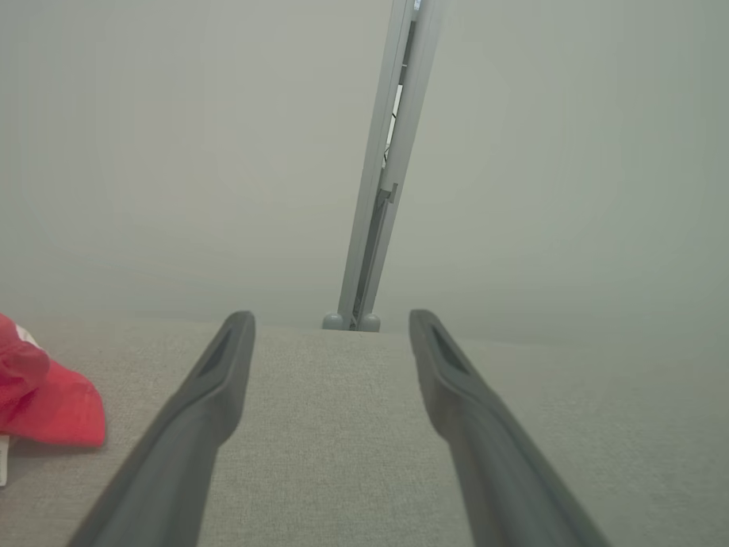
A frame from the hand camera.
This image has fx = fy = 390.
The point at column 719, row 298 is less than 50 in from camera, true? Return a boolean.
True

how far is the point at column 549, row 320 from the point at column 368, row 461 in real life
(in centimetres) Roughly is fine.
69 cm.

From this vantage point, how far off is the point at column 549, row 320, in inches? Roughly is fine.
34 in.

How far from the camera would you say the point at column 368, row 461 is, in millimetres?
282 mm.

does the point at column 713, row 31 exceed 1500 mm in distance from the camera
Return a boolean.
False

